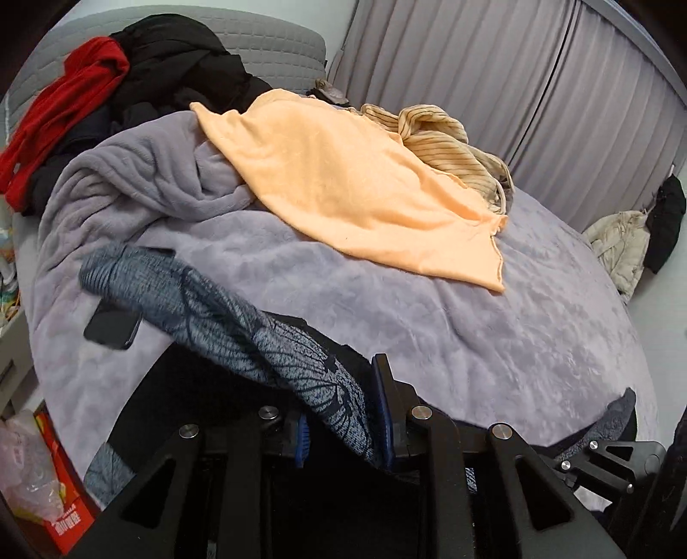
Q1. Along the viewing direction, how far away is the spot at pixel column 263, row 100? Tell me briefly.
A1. The spot at pixel column 263, row 100 sits about 449 millimetres away.

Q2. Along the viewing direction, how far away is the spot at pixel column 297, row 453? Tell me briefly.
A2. The spot at pixel column 297, row 453 sits about 63 millimetres away.

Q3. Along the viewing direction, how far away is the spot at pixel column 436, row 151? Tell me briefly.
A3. The spot at pixel column 436, row 151 sits about 694 millimetres away.

